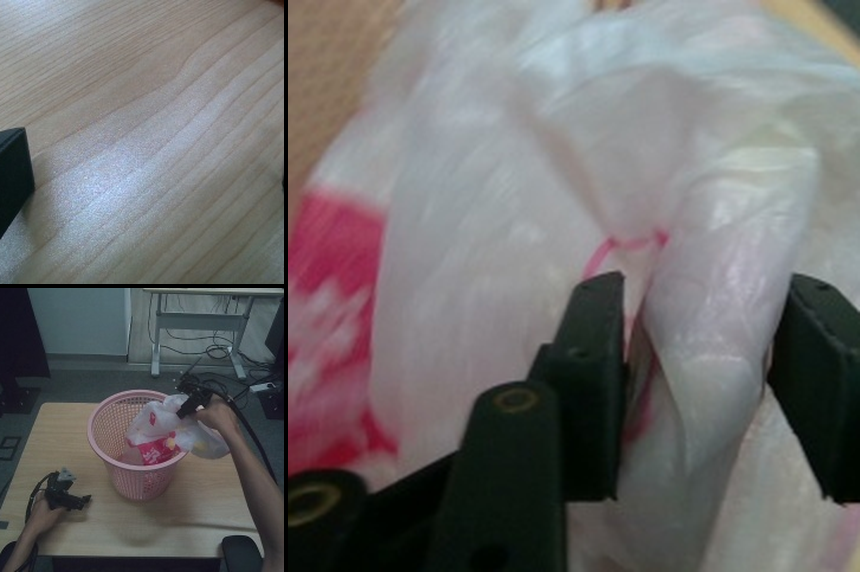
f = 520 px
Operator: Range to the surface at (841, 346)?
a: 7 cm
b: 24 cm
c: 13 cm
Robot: a
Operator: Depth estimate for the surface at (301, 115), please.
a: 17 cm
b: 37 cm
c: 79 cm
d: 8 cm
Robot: b
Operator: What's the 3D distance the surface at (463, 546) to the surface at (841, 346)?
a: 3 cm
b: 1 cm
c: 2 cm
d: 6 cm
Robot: d
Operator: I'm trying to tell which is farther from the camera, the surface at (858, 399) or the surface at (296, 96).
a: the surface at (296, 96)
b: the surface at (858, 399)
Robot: a
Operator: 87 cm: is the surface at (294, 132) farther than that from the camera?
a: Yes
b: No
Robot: b
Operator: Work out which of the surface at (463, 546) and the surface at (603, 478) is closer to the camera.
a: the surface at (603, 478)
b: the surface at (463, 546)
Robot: b
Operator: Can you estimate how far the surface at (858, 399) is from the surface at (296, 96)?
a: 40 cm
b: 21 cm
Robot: a
